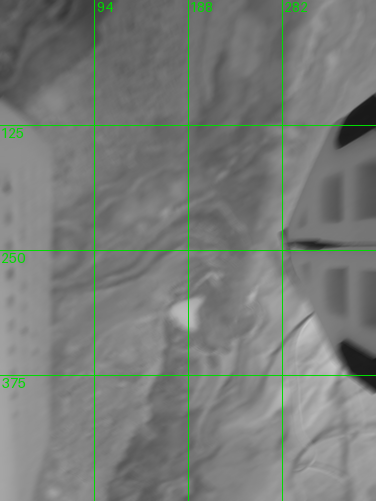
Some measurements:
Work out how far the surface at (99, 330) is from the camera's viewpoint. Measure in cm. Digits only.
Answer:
17.9
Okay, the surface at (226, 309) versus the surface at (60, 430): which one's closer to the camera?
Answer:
surface at (226, 309)
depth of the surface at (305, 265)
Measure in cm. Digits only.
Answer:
8.2
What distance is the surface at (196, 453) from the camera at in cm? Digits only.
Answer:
19.9
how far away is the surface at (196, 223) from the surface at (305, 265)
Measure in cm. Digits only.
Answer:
8.2
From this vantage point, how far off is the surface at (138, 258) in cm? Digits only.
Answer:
16.5
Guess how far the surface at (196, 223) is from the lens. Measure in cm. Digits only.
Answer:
15.7
